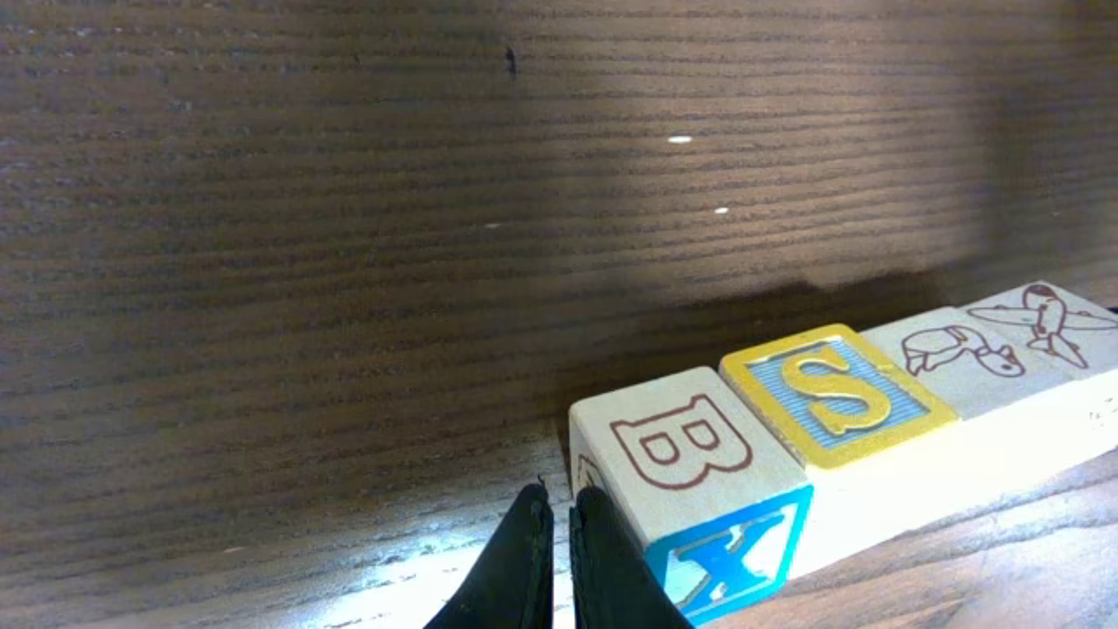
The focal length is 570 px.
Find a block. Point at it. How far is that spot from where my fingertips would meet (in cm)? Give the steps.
Where the fingertips would meet: pixel (557, 516), depth ≈ 9.5 cm
Block: pixel (704, 481), depth ≈ 8.7 cm
Ahead = object depth − fingertip depth = 8.7 − 9.5 = -0.8 cm
Right of the fingertips ≈ 2.3 cm
Down from the fingertips ≈ -0.8 cm
Distance = √(ahead² + right² + down²) = √((-0.8)² + 2.3² + (-0.8)²) = 2.6 cm
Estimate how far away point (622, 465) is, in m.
0.090
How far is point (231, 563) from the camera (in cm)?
9.9
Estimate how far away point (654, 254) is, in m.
0.120
